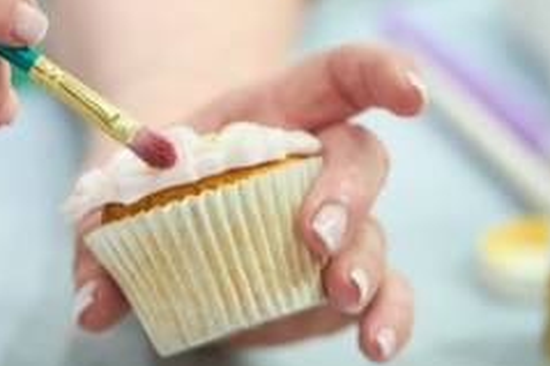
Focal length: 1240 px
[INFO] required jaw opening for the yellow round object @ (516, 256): 32 mm
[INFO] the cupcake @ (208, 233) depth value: 369 mm
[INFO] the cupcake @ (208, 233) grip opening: 64 mm
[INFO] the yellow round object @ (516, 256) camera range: 478 mm
